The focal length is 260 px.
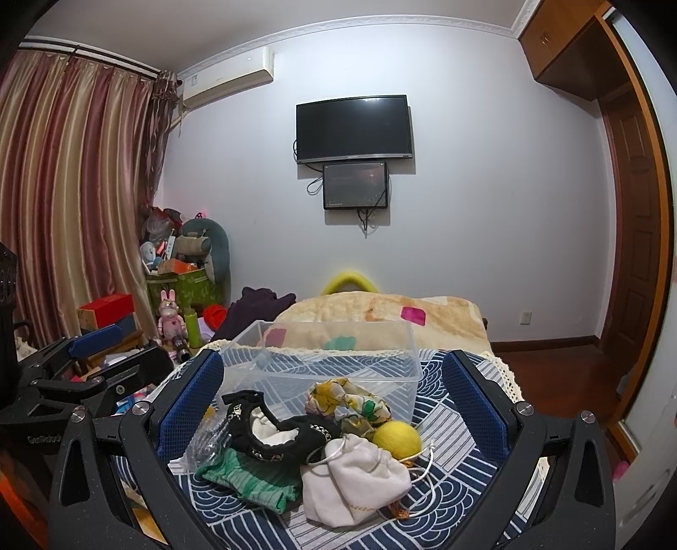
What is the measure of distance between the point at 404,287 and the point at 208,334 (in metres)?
1.186

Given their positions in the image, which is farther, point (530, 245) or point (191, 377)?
point (530, 245)

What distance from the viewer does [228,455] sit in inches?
7.85

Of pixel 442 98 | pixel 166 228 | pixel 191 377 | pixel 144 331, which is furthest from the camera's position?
pixel 166 228

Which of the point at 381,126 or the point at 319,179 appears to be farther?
the point at 319,179

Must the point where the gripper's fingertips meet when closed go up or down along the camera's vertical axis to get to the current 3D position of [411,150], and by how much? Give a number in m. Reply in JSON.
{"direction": "up", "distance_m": 0.815}

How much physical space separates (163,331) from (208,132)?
5.249 ft

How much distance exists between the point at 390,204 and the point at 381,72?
3.154 feet

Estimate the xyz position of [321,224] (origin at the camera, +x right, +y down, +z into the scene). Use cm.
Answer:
(-6.0, -37.0, 167.4)

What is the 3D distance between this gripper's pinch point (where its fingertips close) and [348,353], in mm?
307

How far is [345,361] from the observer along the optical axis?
42.8 centimetres

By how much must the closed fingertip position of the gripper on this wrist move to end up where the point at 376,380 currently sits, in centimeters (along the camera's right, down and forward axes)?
(4.5, 6.3, 12.0)

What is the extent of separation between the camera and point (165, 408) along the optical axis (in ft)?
0.222

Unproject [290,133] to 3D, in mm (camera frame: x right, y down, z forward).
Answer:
(-280, -1013, 1574)

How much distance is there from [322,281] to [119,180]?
5.595 ft

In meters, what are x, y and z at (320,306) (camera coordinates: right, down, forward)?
(-0.035, 0.090, 0.912)

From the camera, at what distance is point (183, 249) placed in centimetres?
172.3

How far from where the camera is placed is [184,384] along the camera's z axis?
0.081 metres

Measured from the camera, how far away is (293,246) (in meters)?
1.752

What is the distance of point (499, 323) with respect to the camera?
5.020 ft

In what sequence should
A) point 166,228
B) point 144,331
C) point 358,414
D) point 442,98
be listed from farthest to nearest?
point 166,228
point 144,331
point 442,98
point 358,414

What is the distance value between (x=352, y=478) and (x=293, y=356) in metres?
0.306

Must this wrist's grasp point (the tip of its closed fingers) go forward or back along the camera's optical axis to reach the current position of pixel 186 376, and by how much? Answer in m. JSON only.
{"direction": "back", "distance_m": 0.044}

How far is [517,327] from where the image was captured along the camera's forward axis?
149.8 centimetres

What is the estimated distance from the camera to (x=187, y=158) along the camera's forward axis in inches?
70.53

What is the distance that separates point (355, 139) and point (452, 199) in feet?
2.304
